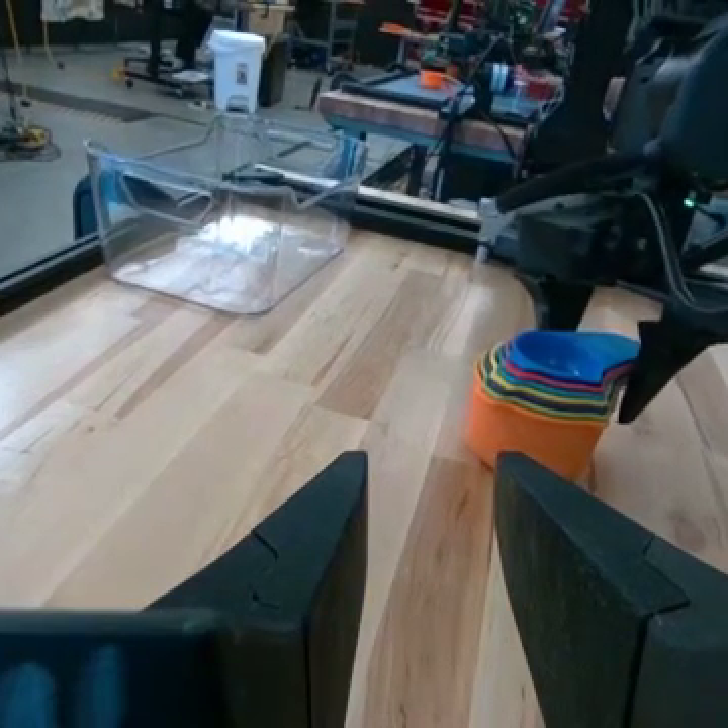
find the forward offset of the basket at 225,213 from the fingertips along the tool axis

0.405 m

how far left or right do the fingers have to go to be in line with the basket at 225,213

0.128 m left

